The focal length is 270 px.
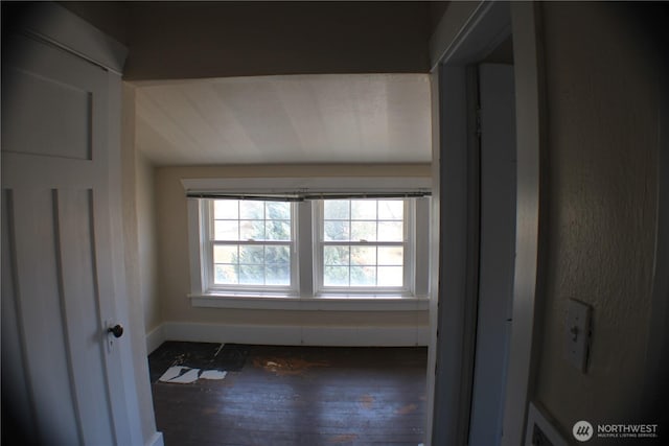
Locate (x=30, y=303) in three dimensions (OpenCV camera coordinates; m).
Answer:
(-0.95, 0.25, 0.86)

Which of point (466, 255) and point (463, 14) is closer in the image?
point (463, 14)

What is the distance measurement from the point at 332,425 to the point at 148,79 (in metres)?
2.17

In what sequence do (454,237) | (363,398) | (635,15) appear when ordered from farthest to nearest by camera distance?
1. (363,398)
2. (454,237)
3. (635,15)

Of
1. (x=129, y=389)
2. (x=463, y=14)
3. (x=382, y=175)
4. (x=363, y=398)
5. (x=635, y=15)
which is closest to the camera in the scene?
(x=635, y=15)

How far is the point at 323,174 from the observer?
262 centimetres

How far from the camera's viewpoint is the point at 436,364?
1112 millimetres

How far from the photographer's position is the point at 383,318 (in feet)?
9.00

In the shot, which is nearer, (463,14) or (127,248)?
(463,14)

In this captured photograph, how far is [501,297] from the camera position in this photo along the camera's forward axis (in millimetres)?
1051

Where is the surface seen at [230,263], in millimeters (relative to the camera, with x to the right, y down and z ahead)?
(-1089, 427, 2875)

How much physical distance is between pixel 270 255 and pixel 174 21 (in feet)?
6.73

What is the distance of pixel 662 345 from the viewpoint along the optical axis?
0.36m

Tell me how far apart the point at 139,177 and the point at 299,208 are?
4.77ft

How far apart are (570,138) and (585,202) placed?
0.12m

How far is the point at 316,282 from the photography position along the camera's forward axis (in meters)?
2.80

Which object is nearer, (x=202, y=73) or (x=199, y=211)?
(x=202, y=73)

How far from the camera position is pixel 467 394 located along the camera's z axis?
111 cm

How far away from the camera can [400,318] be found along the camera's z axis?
2.75 metres

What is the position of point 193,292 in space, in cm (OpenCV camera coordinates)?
(-143, 71, 279)

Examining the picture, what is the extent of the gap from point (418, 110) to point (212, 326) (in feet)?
8.92

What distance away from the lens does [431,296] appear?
1183 millimetres

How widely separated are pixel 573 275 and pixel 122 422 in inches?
66.9
